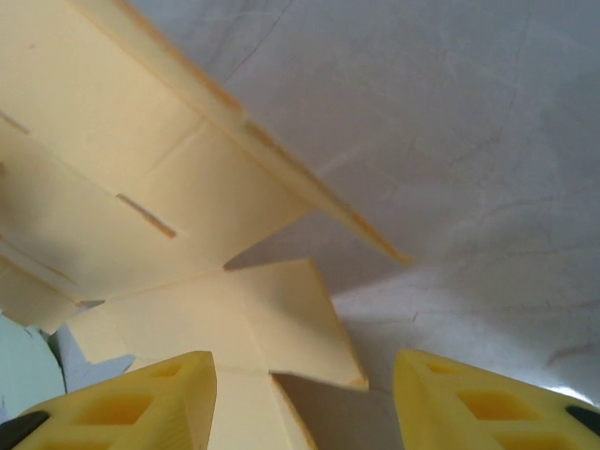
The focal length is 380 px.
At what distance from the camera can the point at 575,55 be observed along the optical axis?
8.0cm

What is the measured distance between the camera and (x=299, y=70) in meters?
0.12

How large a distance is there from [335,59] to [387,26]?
1.8 centimetres

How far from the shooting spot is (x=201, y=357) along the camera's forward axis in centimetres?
8.5

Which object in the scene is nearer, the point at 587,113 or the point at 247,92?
the point at 587,113

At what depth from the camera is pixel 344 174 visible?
0.391ft

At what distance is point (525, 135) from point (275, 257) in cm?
9.0

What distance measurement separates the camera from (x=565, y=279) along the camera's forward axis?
0.293 ft

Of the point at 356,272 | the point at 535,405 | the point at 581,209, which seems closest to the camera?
the point at 535,405

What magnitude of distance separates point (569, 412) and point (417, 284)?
5.3 cm

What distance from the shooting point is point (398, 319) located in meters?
0.12

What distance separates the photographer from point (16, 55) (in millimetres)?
79

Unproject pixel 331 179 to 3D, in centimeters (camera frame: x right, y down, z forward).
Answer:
(1.0, -1.5, 12.2)

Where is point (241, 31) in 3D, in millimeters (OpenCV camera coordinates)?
(-21, -68, 132)

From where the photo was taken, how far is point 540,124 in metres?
0.09

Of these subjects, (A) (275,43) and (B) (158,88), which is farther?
(A) (275,43)

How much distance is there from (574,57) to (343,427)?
0.439ft

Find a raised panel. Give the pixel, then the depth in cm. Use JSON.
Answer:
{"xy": [138, 159], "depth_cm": 9.6}
